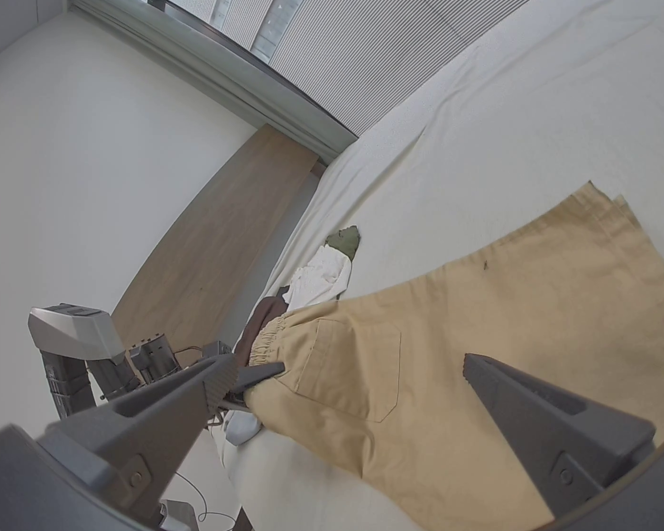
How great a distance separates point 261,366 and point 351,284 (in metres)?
0.252

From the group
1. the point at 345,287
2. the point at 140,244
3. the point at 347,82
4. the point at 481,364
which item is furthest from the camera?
the point at 347,82

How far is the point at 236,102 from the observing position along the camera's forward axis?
1177mm

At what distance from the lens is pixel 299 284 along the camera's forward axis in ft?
1.966

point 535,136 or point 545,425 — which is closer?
point 545,425

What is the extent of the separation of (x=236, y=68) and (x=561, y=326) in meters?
1.505

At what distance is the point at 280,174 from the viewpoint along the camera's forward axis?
1251 mm

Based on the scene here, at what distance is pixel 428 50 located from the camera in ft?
2.566

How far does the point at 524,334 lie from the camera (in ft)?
0.560

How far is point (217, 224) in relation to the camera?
1.045m

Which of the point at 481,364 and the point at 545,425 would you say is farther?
the point at 481,364

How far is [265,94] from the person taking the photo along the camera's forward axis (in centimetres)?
108.0

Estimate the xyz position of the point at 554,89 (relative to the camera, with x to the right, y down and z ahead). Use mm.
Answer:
(332, -253, 222)

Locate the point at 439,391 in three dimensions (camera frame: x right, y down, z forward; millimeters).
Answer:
(97, 119, 206)

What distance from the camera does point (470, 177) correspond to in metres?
0.322

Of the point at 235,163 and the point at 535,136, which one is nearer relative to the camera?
the point at 535,136

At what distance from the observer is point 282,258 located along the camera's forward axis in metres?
1.042

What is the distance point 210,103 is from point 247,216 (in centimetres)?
80.4

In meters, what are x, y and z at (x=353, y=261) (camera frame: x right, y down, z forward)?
(0.045, -0.008, 0.514)

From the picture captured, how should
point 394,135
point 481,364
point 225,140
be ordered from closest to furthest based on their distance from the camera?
point 481,364, point 394,135, point 225,140

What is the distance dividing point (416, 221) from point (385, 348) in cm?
22.2

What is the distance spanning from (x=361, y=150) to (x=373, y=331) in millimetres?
900

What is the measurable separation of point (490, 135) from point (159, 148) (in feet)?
4.533
